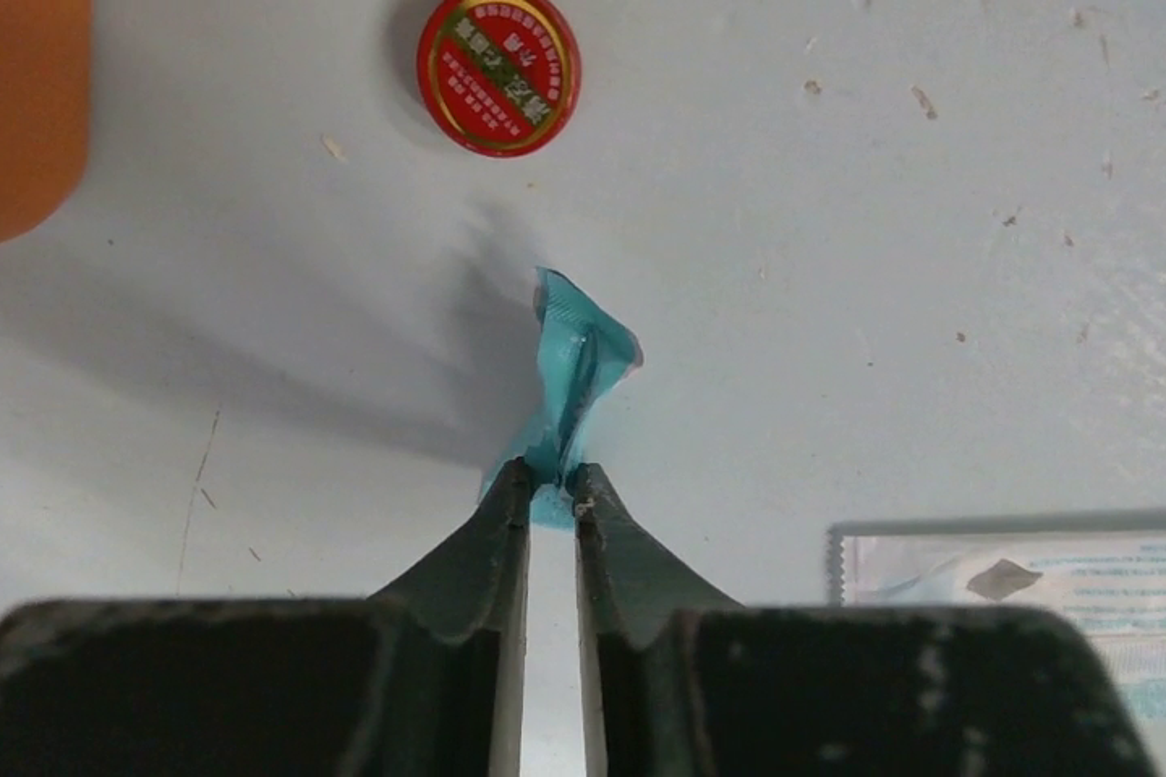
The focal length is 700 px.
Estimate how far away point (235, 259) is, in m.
0.140
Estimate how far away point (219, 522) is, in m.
0.178
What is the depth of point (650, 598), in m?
0.077
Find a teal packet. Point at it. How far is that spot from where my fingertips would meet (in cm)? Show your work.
Where the fingertips would meet: at (557, 478), depth ≈ 14.9 cm
Teal packet: at (587, 347), depth ≈ 13.2 cm
Forward = object depth − fingertip depth = 13.2 − 14.9 = -1.7 cm
Right of the fingertips ≈ 0.6 cm
Down from the fingertips ≈ -2.7 cm
Distance = √(forward² + right² + down²) = √((-1.7)² + 0.6² + (-2.7)²) = 3.2 cm
